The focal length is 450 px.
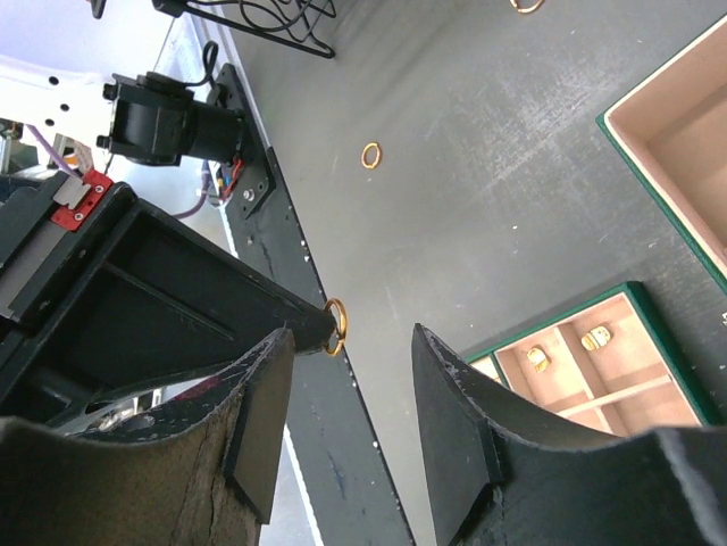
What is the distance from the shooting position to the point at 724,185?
204 mm

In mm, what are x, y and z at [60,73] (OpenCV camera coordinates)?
(-265, -178, 385)

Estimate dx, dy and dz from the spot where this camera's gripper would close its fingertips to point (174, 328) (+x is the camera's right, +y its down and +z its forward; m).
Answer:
(-0.061, -0.003, 0.003)

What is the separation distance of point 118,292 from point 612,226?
0.796 feet

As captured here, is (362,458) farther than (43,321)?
Yes

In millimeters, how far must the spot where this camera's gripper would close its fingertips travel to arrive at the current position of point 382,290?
225

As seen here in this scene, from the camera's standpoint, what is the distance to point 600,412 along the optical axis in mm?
232

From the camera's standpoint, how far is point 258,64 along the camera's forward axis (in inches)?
20.32

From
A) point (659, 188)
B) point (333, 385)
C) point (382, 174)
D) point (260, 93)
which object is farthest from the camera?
point (260, 93)

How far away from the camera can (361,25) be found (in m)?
0.390

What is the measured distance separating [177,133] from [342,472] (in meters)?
0.369

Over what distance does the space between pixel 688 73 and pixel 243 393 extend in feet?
0.695

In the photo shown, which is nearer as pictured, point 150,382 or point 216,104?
point 150,382

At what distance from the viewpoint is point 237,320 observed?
0.158 meters

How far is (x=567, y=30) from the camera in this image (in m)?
0.261

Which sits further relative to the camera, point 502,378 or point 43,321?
point 502,378

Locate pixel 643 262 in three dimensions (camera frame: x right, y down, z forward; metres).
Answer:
(0.149, -0.008, 0.234)

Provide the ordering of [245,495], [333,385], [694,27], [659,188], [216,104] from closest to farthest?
1. [245,495]
2. [659,188]
3. [694,27]
4. [333,385]
5. [216,104]

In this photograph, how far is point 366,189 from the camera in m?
0.386

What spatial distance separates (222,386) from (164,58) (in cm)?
79.7

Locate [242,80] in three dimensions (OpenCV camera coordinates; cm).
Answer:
(-14.7, -24.0, 54.0)

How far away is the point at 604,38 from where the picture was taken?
9.70 inches

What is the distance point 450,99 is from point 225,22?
0.187 meters

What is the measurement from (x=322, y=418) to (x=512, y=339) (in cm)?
22.9

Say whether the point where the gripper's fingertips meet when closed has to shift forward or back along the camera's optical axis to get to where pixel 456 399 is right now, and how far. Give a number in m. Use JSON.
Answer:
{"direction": "back", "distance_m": 0.061}

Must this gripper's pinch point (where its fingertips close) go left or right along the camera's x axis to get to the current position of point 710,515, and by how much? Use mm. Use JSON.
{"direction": "right", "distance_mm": 28}

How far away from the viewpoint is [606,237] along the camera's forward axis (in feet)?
0.810
